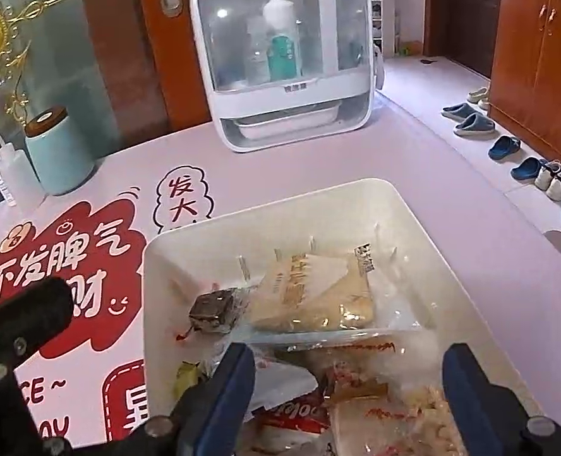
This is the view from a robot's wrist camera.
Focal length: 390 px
1. Tell me the distance from the viewpoint to the spot at (448, 170). Roughly is fine.
51 cm.
2. 10 cm — is the spot at (434, 338) closer than that to the camera?
Nope.
3. In this image, which is closer: the spot at (460, 386) or the spot at (78, 53)?
The spot at (460, 386).
4. For this image, determine the depth of the spot at (320, 239). Roughly is fine.
40 cm.
5. is the spot at (306, 316) closer than 10 cm to the camera
Nope.
6. What's the depth to the spot at (97, 102)? Roughly is fine.
70 cm.
7. Roughly how far is the spot at (448, 170) from the spot at (97, 102) in the actual scene? Roughly is fine.
66 cm.
8. Next, the distance between the spot at (434, 338) and the spot at (306, 316). Roughly is fine.
13 cm.
